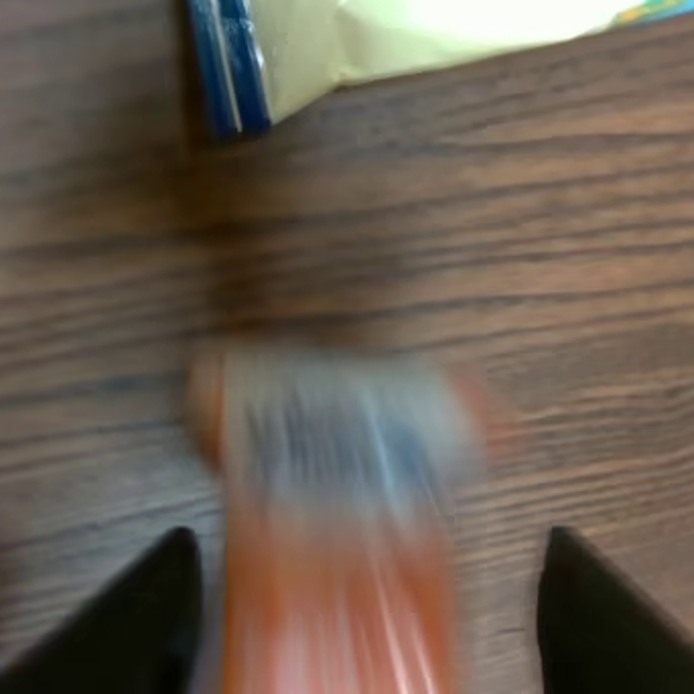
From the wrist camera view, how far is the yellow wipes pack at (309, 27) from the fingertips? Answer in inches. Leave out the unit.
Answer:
3.4
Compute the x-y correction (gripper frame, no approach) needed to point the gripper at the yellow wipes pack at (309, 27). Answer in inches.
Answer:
0.3 to the left; 2.7 up
